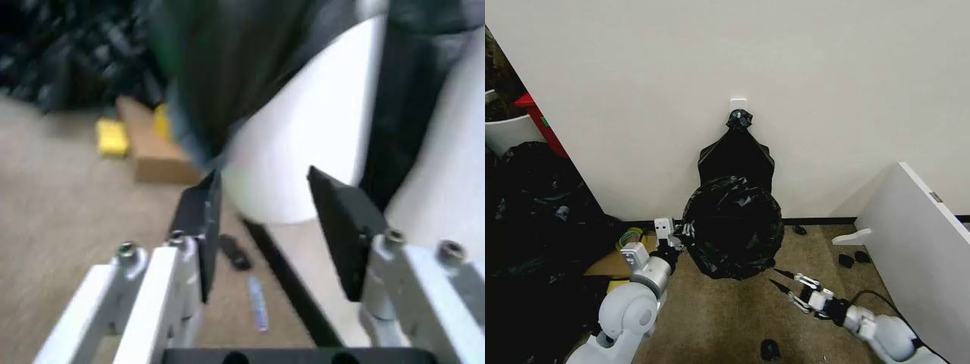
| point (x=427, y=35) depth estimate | 0.331 m |
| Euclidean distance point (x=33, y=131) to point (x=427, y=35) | 0.812 m |
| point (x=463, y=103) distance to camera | 0.343 m |
